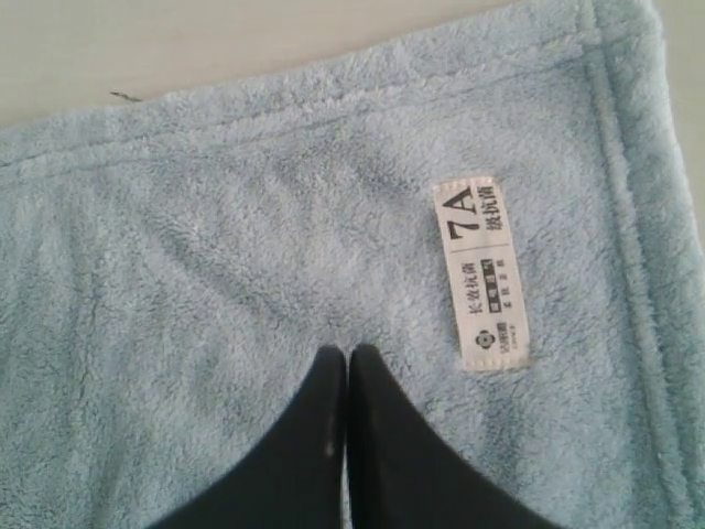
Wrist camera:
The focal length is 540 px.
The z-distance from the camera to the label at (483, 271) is 16.6 cm.
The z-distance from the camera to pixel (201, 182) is 18.9 cm.
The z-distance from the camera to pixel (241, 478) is 6.9 cm.
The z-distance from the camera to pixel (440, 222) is 17.0 cm.
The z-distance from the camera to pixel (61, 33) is 20.6 cm.
